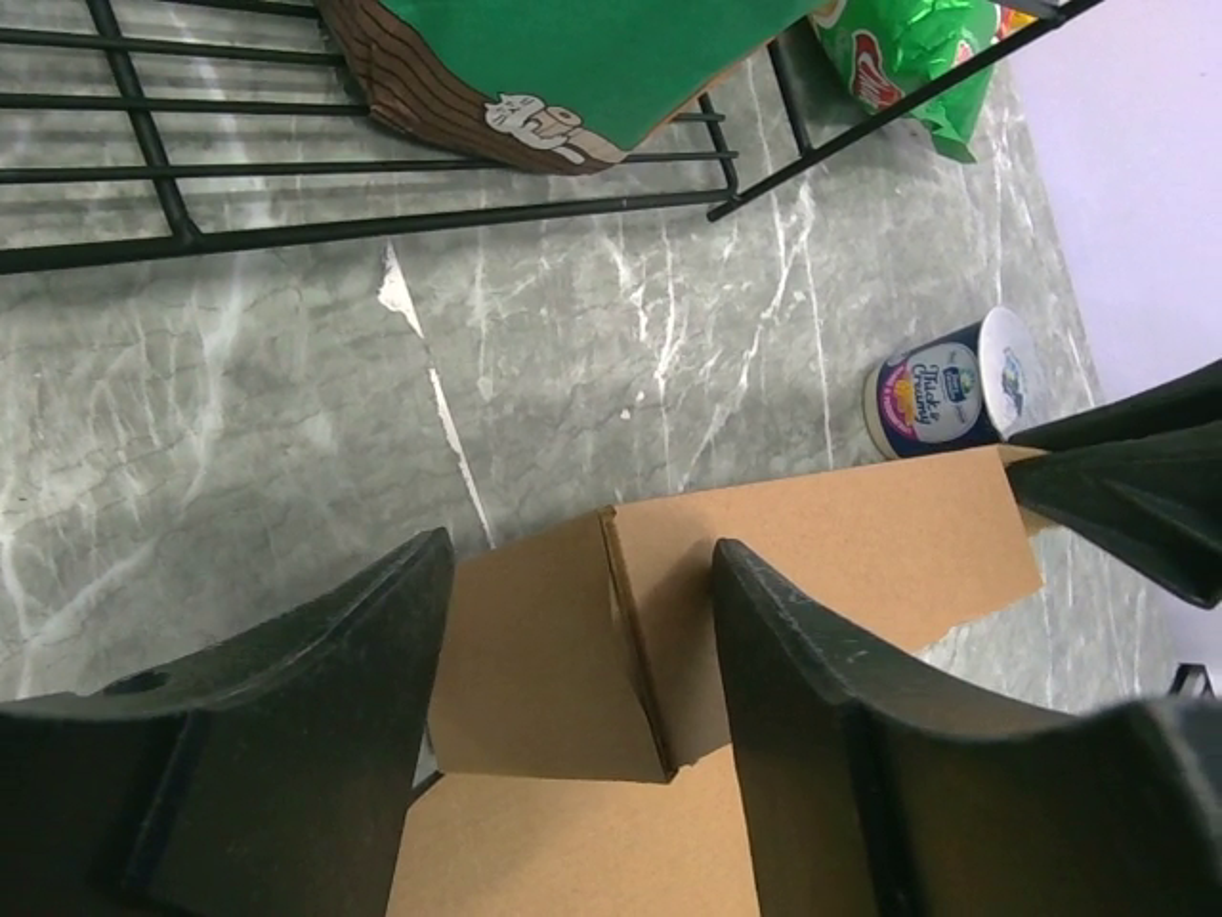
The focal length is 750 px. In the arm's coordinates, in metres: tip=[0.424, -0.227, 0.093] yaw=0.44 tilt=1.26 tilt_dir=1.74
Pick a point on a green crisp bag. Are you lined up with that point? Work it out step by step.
Green crisp bag: at (888, 46)
Going straight down, the gripper lands at: (578, 552)
Gap right in the picture ≈ 0.160 m
Gap up in the picture ≈ 0.233 m
Picture right, in the arm's axes = (cos(yaw), sin(yaw)) = (cos(0.44), sin(0.44)) = (0.905, 0.426)
Picture up, in the arm's axes = (-sin(yaw), cos(yaw)) = (-0.426, 0.905)
Move = gap right × picture right + gap up × picture up = 0.160 × (0.905, 0.426) + 0.233 × (-0.426, 0.905) = (0.046, 0.279) m
Target = tip + move = (0.424, -0.227) + (0.046, 0.279) = (0.470, 0.052) m
Distance to move = √(0.046² + 0.279²) = 0.283 m
Lined up (within 0.02 m)? 0.283 ≥ 0.02, so no
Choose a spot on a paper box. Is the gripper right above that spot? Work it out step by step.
Paper box: at (579, 658)
Going straight down, the gripper lands at: (578, 552)
Gap right in the picture ≈ 0.003 m
Gap up in the picture ≈ -0.020 m
Picture right, in the arm's axes = (cos(yaw), sin(yaw)) = (cos(0.44), sin(0.44)) = (0.905, 0.426)
Picture up, in the arm's axes = (-sin(yaw), cos(yaw)) = (-0.426, 0.905)
Move = gap right × picture right + gap up × picture up = 0.003 × (0.905, 0.426) + (-0.020) × (-0.426, 0.905) = (0.011, -0.017) m
Target = tip + move = (0.424, -0.227) + (0.011, -0.017) = (0.435, -0.244) m
Distance to move = √(0.011² + (-0.017)²) = 0.02025 m
Lined up (within 0.02 m)? 0.02025 ≥ 0.02, so no
